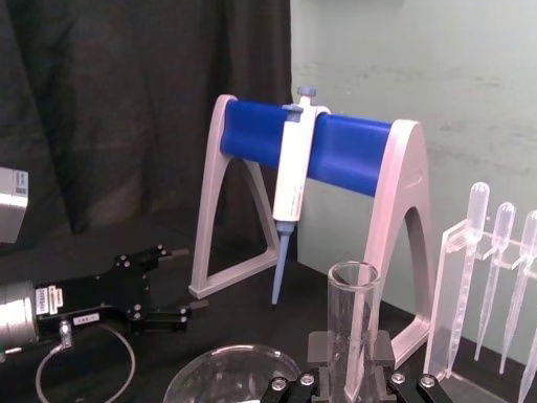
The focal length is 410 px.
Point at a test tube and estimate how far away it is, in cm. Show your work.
Location: (354, 297)
Opposite edges: (328, 345), (374, 345)
Span in pixels = 374 − 328 = 46 px
True span ≈ 1.6 cm
Depth = focal length × true span / span in pixels = 410 × 1.6 / 46 = 14.3 cm
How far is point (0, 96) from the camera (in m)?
0.631
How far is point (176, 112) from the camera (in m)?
0.841
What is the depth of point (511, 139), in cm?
69.9
